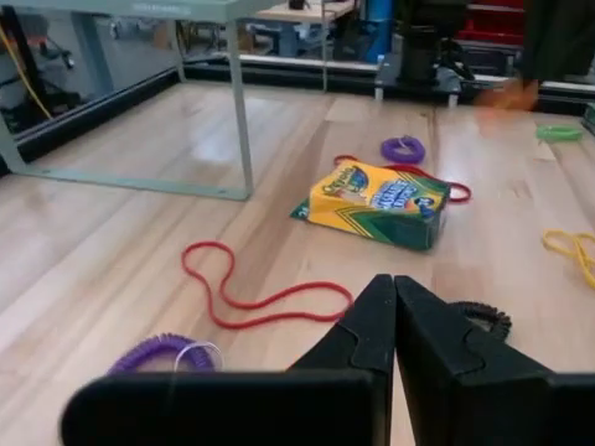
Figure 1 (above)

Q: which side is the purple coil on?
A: Left
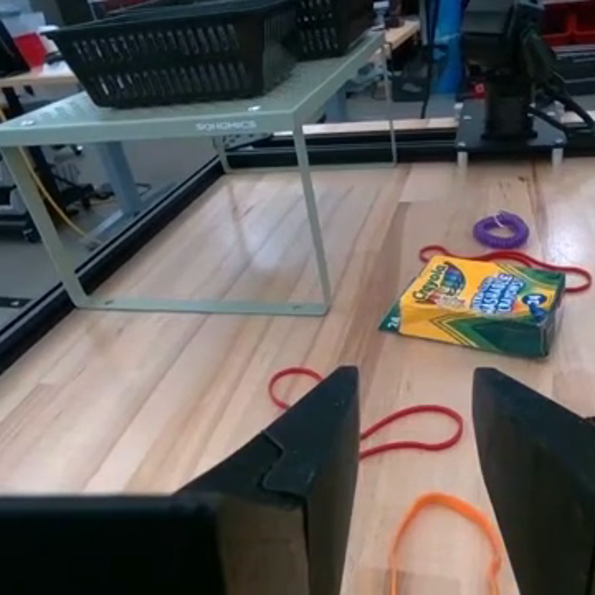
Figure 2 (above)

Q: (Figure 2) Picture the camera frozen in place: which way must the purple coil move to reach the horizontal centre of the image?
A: Left
